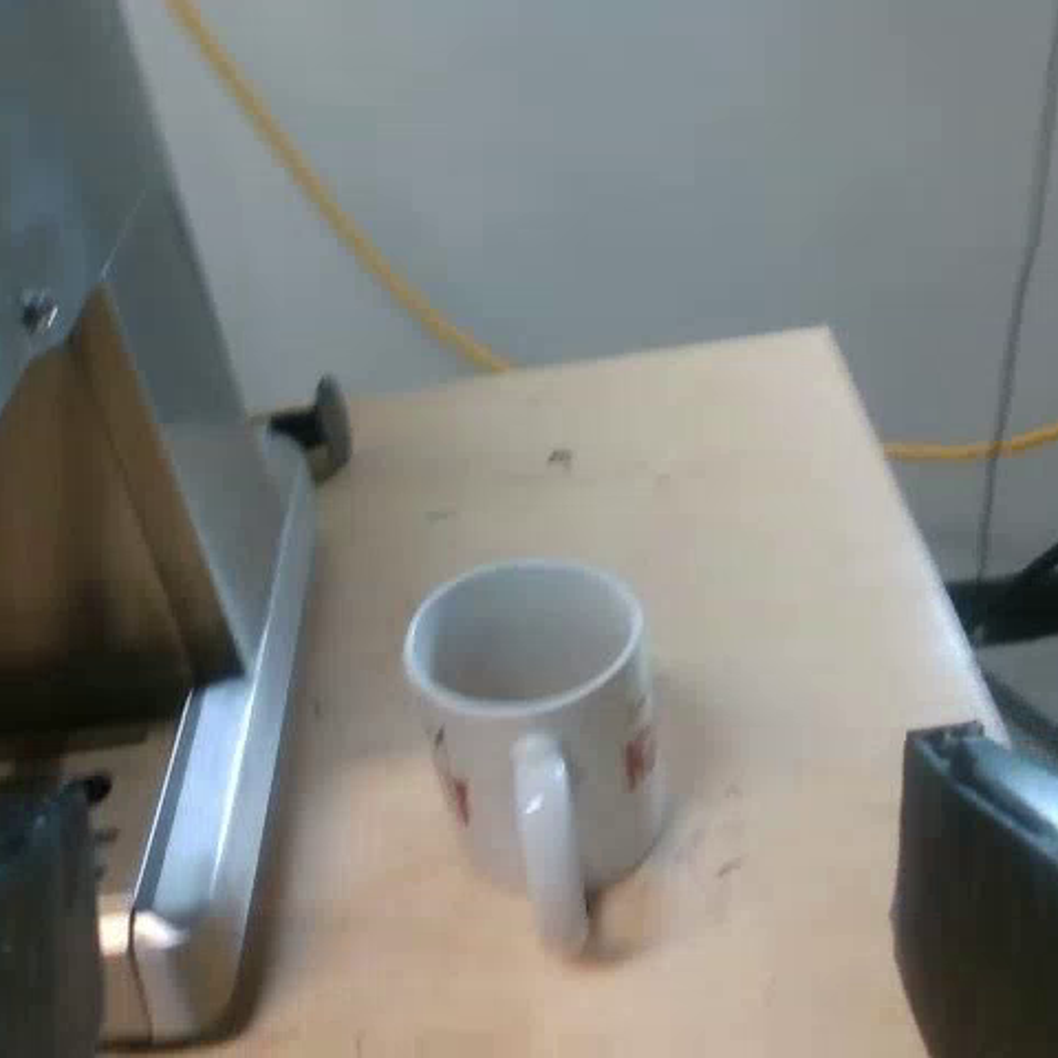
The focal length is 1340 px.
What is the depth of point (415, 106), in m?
1.128
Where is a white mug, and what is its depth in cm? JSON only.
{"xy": [541, 728], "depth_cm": 42.7}
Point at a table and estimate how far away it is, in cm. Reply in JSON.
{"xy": [713, 486], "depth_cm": 66.7}
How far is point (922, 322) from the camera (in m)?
1.231
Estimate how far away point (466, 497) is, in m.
0.695
